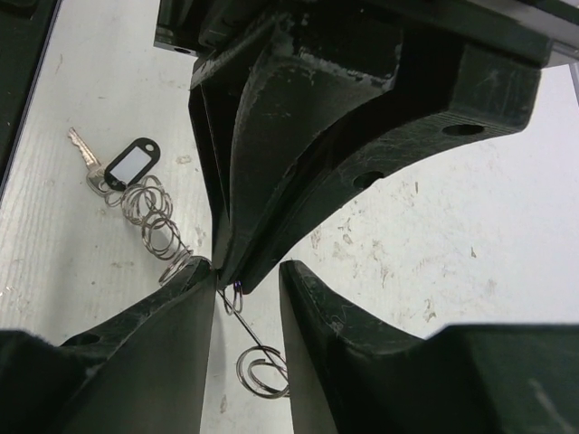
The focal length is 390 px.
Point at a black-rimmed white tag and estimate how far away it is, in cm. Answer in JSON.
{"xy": [136, 160], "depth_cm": 28.1}
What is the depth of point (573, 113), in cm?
58.2
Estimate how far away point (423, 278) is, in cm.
36.5
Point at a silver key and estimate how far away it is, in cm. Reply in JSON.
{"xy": [95, 176], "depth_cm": 26.6}
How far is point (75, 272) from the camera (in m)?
0.244
